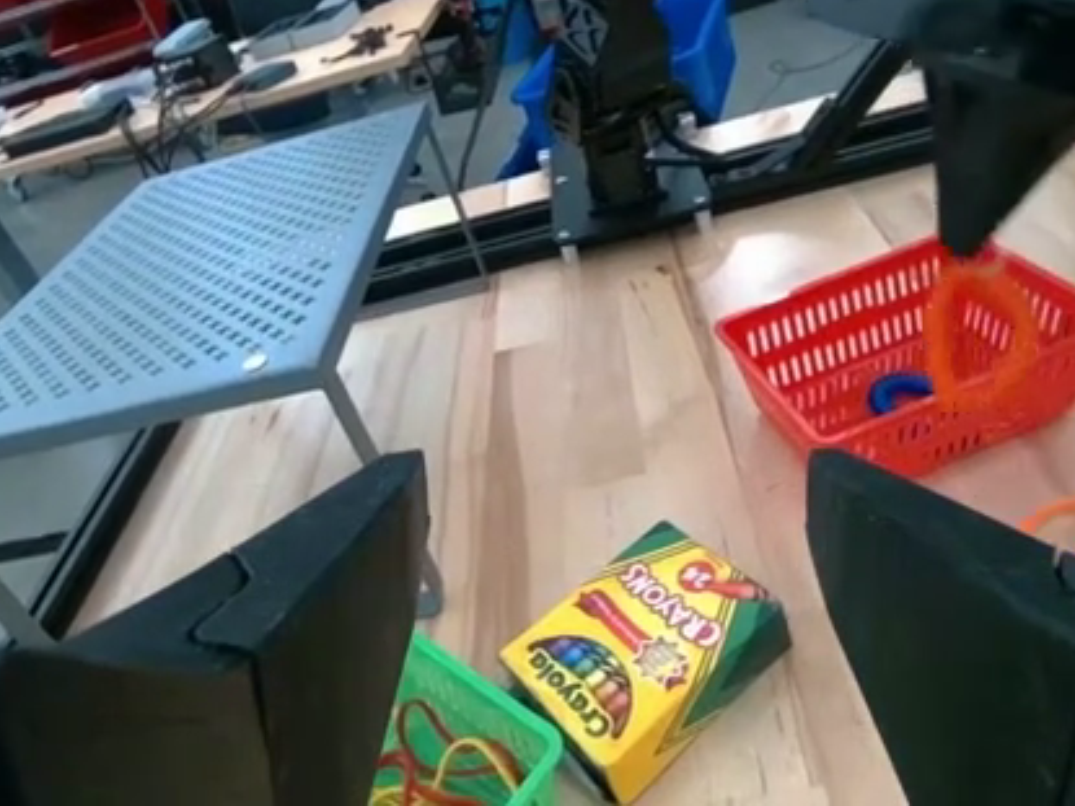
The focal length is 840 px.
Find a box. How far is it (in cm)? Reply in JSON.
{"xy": [661, 636], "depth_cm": 33.6}
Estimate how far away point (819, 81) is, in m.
2.924
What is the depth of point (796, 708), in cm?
32.4
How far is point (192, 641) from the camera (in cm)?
6.0
